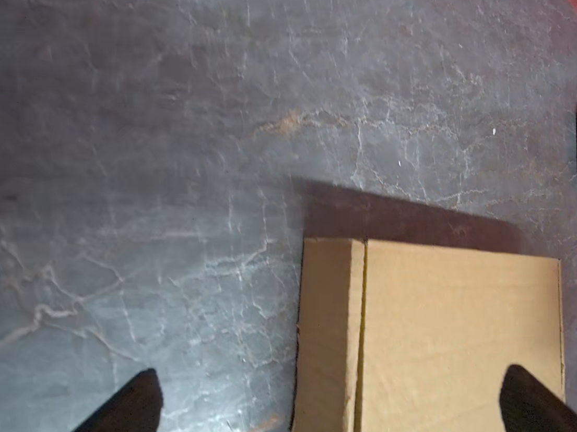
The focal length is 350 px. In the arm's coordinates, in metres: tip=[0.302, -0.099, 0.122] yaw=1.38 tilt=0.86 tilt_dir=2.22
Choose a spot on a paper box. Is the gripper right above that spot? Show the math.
Paper box: pixel (430, 337)
Spot straight below the gripper: (190, 316)
Error right in the picture ≈ 0.130 m
Error up in the picture ≈ -0.020 m
Picture right, in the arm's axes = (cos(yaw), sin(yaw)) = (cos(1.38), sin(1.38)) = (0.190, 0.982)
Picture up, in the arm's axes = (-sin(yaw), cos(yaw)) = (-0.982, 0.190)
Move = error right × picture right + error up × picture up = 0.130 × (0.190, 0.982) + (-0.020) × (-0.982, 0.190) = (0.044, 0.124) m
Target = tip + move = (0.302, -0.099) + (0.044, 0.124) = (0.346, 0.025) m
Distance to move = √(0.044² + 0.124²) = 0.132 m
Lined up (within 0.02 m)? 0.132 ≥ 0.02, so no
